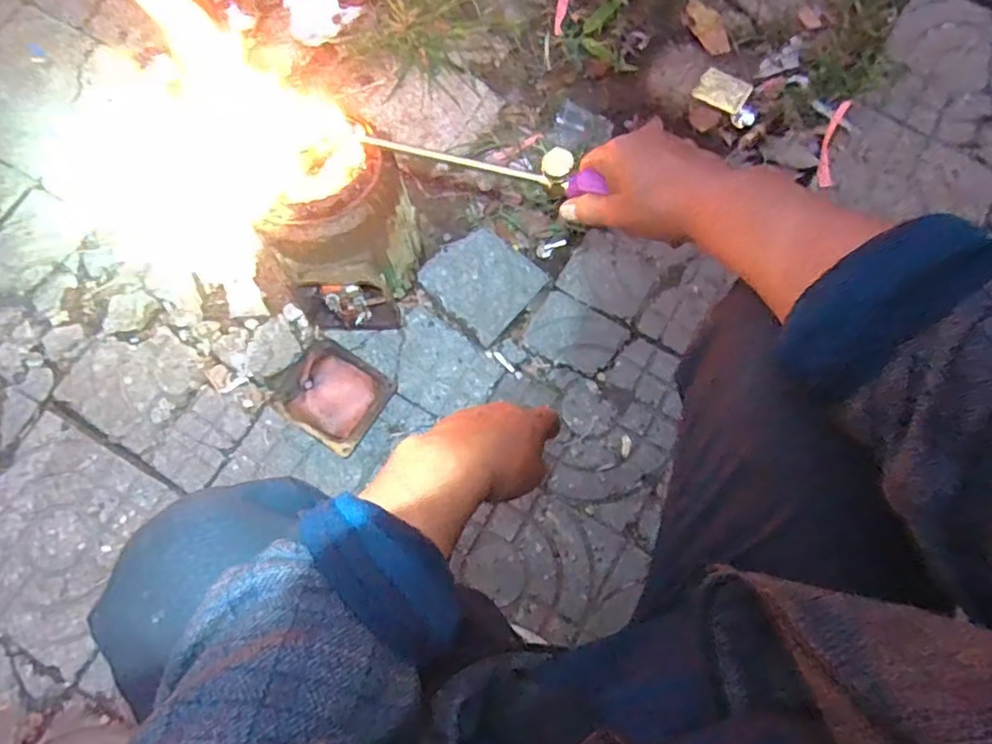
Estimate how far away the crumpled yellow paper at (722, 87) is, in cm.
95.6
